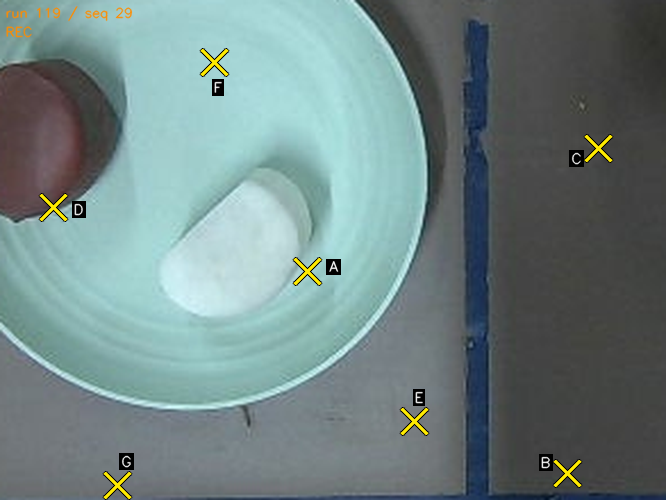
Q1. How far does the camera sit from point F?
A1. 44 cm

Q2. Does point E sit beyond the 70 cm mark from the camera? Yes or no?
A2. no

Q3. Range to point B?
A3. 47 cm

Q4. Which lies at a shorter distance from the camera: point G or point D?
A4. point D

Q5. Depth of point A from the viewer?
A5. 45 cm

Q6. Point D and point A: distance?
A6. 11 cm

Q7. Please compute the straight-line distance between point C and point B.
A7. 15 cm

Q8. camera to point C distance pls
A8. 43 cm

